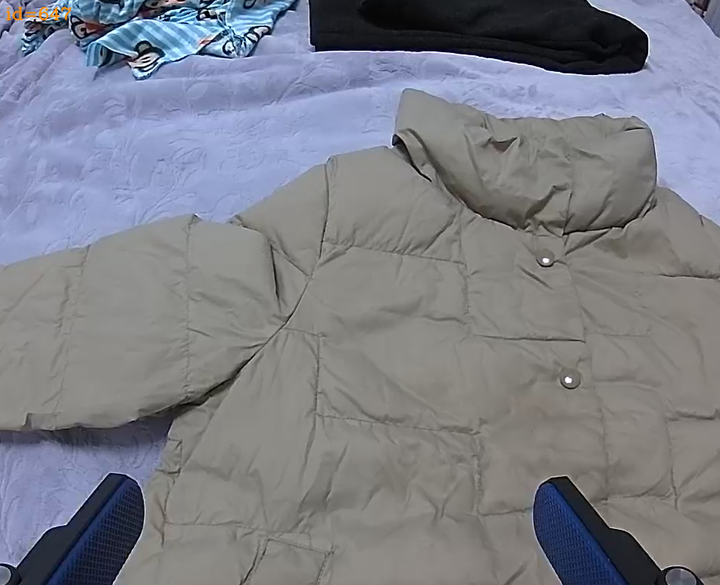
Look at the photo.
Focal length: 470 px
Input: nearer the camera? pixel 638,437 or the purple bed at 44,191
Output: pixel 638,437
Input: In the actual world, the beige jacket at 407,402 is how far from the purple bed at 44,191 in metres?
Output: around 0.425 m
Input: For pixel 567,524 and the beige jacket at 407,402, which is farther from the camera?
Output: the beige jacket at 407,402
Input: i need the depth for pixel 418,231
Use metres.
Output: around 0.344 m
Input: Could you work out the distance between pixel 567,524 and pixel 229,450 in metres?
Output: around 0.220 m
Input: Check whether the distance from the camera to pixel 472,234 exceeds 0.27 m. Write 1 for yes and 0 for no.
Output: 1
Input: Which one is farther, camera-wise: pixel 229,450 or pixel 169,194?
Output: pixel 169,194
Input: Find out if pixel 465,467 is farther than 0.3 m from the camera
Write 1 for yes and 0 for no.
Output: 0
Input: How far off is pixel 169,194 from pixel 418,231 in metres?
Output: around 0.230 m
